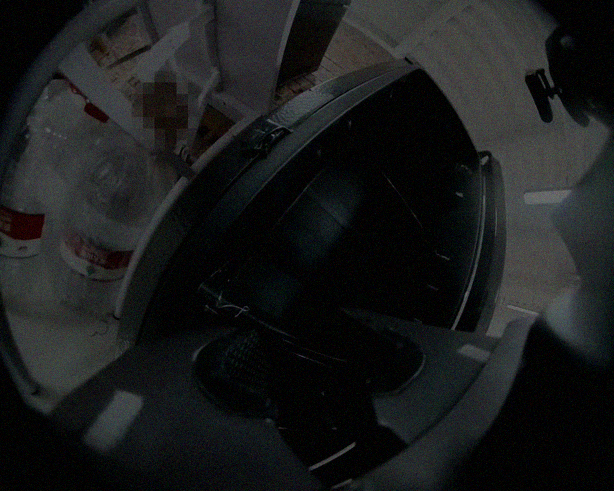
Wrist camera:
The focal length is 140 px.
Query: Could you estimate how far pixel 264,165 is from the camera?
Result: about 7.2 cm
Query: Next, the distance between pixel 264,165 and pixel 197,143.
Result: about 54.1 cm
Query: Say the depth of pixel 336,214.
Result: about 43.3 cm
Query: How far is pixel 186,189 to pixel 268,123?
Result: about 32.0 cm
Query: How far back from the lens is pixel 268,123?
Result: about 7.2 cm
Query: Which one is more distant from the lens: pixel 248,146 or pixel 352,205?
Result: pixel 352,205
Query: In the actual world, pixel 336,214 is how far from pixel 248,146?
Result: about 38.5 cm
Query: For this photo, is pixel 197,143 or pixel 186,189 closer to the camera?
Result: pixel 186,189
